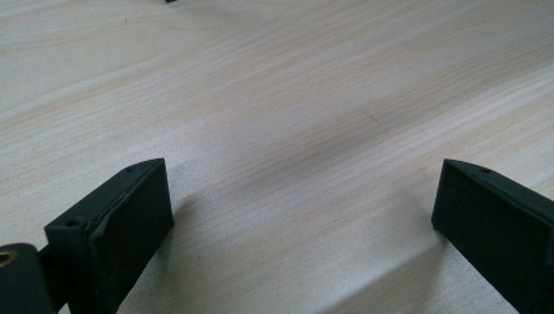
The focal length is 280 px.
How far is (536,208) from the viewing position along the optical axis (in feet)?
0.187

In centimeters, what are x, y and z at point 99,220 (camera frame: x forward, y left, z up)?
(5.9, 3.7, -1.3)

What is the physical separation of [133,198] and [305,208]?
5.6cm

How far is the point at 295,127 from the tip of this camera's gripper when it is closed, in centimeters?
2.0

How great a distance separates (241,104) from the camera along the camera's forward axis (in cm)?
12.1

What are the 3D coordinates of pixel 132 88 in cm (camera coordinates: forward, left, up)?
(12.4, 6.4, 3.0)

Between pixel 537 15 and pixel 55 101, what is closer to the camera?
pixel 55 101

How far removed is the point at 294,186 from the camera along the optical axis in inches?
4.12

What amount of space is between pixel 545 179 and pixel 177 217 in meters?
0.137

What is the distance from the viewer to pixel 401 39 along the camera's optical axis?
5.42 inches

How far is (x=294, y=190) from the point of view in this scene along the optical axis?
0.104 meters

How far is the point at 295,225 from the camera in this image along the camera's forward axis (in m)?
0.098

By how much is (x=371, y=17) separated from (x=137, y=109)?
12.2cm

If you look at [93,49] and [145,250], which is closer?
[145,250]

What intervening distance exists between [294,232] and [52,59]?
137 mm

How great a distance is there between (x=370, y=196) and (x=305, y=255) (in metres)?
0.032

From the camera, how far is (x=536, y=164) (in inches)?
4.27

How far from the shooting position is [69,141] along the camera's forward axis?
113mm

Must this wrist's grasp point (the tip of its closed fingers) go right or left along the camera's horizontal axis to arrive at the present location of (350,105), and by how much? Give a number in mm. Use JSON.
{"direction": "right", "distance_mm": 22}

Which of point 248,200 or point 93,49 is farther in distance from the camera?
point 93,49

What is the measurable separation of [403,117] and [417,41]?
4.7cm

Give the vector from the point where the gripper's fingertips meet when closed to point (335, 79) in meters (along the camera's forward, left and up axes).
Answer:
(0.013, -0.016, 0.042)

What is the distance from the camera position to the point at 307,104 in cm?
12.1

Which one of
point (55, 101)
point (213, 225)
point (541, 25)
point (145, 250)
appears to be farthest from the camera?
point (541, 25)

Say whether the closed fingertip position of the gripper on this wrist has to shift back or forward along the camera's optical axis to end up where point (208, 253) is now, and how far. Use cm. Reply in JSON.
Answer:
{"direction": "back", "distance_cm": 1.9}

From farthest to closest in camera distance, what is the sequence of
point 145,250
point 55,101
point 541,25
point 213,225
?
point 541,25 → point 55,101 → point 213,225 → point 145,250

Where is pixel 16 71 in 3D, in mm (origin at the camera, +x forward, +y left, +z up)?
(128, 119, 39)
